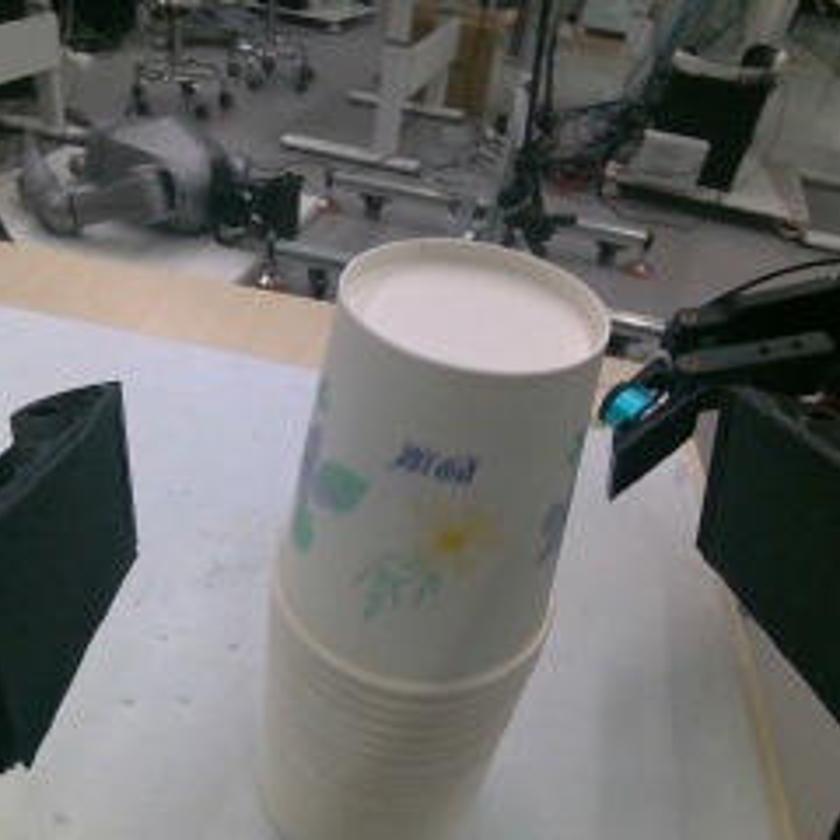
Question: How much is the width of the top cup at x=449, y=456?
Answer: I'd estimate 5.3 centimetres.

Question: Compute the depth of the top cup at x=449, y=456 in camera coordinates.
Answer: About 13.6 centimetres.

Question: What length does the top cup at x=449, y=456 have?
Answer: It's about 9.6 centimetres long.

